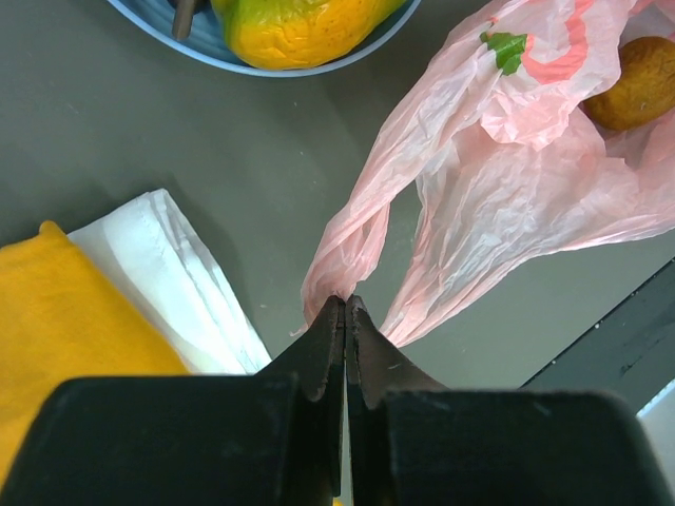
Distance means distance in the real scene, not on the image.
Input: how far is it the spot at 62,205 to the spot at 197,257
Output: 76 millimetres
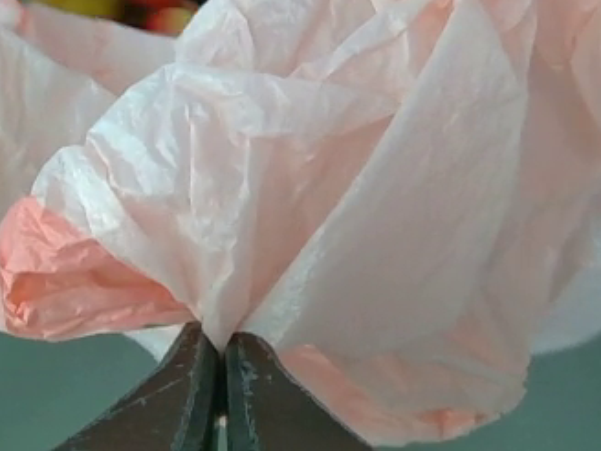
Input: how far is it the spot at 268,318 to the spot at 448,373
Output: 51 millimetres
